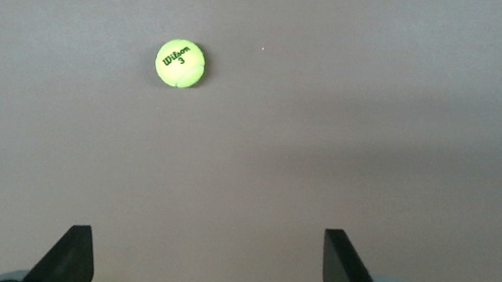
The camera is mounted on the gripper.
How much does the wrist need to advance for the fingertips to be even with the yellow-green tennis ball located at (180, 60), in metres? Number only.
0.38
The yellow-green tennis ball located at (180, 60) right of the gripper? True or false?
False
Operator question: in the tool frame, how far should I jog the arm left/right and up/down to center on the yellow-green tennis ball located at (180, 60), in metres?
0.06 left and 0.09 up
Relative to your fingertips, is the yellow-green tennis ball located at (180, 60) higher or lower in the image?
Higher
